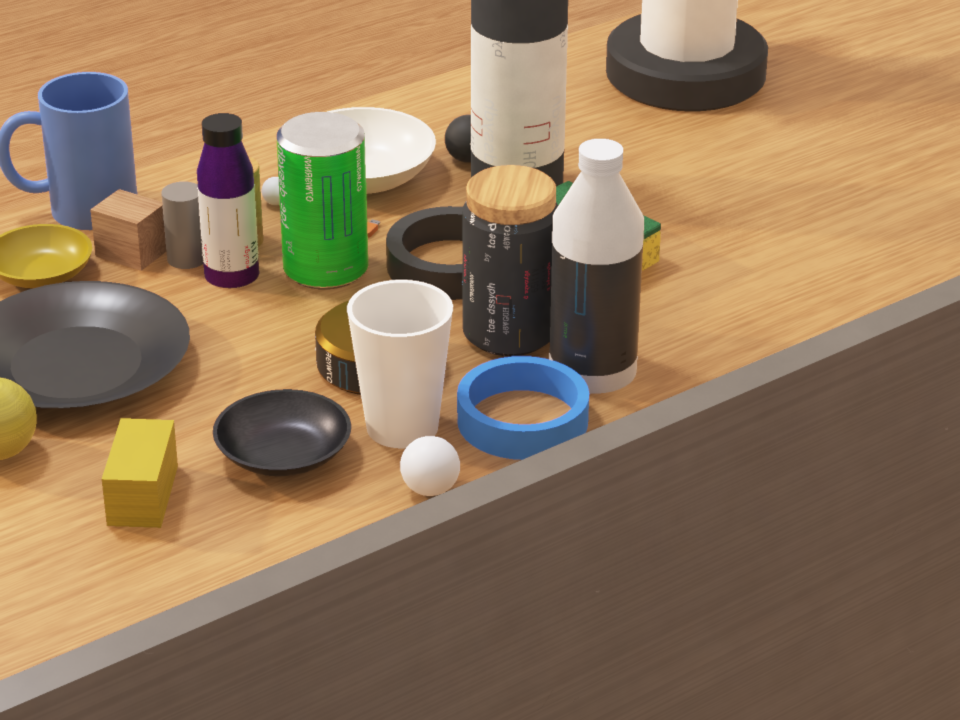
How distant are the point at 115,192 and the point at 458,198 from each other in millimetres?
278

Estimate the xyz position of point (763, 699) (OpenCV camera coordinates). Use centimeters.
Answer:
(17.6, 21.1, 141.5)

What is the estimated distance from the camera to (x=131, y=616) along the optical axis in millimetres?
1420

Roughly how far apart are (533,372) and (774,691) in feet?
1.038

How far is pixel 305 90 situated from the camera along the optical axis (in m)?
4.041

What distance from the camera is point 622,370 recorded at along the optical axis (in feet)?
5.321

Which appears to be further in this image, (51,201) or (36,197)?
(36,197)

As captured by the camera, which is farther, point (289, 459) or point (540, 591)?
point (289, 459)

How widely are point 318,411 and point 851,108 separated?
0.651m

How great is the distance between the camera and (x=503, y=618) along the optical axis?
4.025ft

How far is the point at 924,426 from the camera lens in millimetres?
1380

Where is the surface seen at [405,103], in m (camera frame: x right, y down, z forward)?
(-0.065, -0.225, 1.996)

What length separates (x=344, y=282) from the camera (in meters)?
1.736

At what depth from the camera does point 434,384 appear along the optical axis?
1546 millimetres

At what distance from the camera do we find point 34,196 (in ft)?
12.215

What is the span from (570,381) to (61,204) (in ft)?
1.536

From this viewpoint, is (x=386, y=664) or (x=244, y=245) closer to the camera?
(x=386, y=664)
